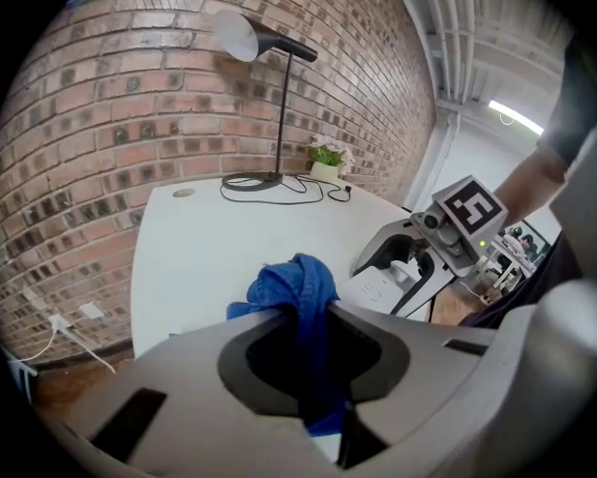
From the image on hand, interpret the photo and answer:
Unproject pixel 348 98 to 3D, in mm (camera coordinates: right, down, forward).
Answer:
(237, -694, 506)

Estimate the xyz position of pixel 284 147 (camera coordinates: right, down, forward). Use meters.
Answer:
(-0.058, -0.356, 0.507)

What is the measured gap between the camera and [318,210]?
0.359m

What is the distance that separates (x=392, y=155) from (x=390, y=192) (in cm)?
64.0

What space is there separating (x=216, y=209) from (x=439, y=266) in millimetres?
379

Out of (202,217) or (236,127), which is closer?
(202,217)

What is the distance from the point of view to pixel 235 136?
380 mm

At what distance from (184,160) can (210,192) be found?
145 millimetres

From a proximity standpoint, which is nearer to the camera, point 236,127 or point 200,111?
point 200,111

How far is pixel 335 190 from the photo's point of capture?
0.532 meters

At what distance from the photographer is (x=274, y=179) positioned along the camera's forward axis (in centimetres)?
43.9

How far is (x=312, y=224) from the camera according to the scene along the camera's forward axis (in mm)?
301

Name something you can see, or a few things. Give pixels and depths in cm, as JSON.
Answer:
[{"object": "bunched blue cloth", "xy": [291, 284], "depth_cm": 10.0}]

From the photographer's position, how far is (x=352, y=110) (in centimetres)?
56.8

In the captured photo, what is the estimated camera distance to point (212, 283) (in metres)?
0.154

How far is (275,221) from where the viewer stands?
0.284 meters

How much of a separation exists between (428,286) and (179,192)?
0.518 metres

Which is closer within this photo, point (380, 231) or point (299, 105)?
point (380, 231)
